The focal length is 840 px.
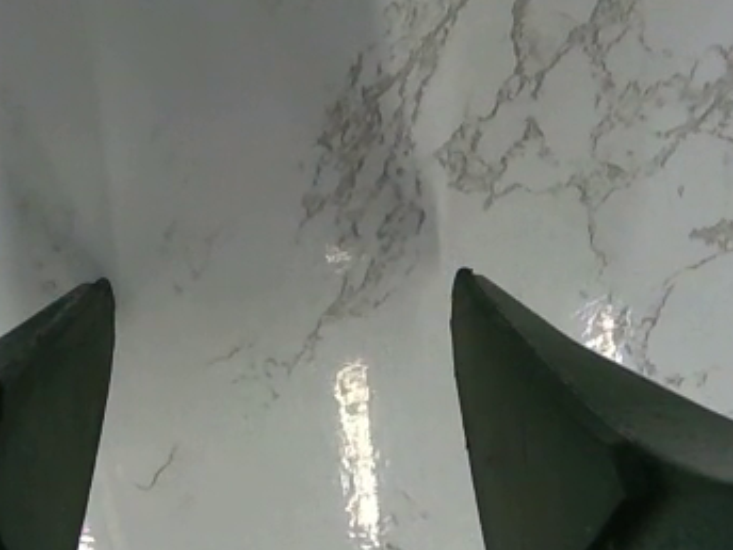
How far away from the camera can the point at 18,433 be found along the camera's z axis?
0.317ft

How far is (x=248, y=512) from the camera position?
0.185 m

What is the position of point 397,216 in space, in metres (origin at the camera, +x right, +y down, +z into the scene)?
(0.005, -0.011, 0.156)

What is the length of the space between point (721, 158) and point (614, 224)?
24mm

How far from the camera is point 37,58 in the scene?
0.125 m

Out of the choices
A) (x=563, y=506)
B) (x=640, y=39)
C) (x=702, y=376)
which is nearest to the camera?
(x=563, y=506)

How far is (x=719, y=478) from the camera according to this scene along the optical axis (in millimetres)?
67

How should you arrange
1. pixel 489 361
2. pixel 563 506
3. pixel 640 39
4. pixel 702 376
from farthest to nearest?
pixel 702 376, pixel 640 39, pixel 489 361, pixel 563 506

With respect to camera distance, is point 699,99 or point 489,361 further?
point 699,99

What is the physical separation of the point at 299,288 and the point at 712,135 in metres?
0.085

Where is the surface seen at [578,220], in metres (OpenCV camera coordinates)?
(0.041, -0.011, 0.168)

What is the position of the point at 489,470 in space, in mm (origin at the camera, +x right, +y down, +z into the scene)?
(18, 29, 129)

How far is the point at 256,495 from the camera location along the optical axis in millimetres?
183

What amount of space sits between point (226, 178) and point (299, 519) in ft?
0.278

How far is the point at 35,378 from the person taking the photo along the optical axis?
103 millimetres

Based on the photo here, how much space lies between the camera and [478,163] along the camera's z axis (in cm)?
15.5

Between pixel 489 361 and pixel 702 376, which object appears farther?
pixel 702 376

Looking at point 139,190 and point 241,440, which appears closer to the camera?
point 139,190

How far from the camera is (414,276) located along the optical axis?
0.164 m

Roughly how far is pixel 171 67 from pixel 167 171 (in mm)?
18

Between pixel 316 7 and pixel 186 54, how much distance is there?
0.074 feet

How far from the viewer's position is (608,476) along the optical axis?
82 millimetres
